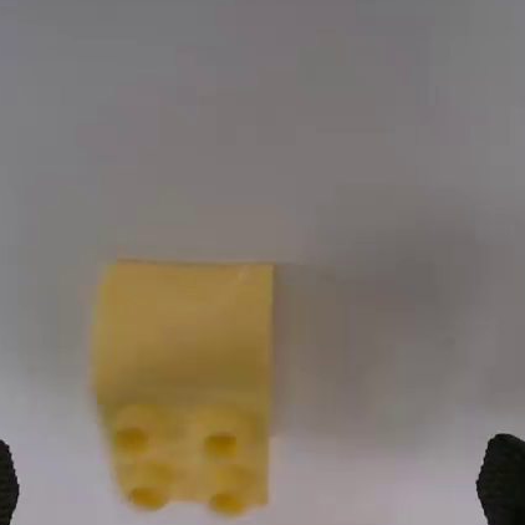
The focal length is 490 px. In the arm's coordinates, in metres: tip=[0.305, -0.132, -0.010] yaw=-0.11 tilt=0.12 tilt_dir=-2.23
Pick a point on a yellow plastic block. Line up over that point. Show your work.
Yellow plastic block: pixel (182, 340)
Where the gripper would land: (249, 465)
Error right in the image: about -0.012 m
Error up in the image: about 0.027 m
Image right, in the arm's axes = (cos(yaw), sin(yaw)) = (cos(-0.11), sin(-0.11)) = (0.994, -0.110)
Image up, in the arm's axes = (-sin(yaw), cos(yaw)) = (0.110, 0.994)
Move = error right * image right + error up * image up = -0.012 * (0.994, -0.110) + 0.027 * (0.110, 0.994) = (-0.009, 0.028) m
Goal = tip + move = (0.305, -0.132) + (-0.009, 0.028) = (0.296, -0.104) m
Distance to move = sqrt((-0.009)^2 + 0.028^2) = 0.029 m
Lined up before moving (within 0.02 m)? 0.029 >= 0.02, so no
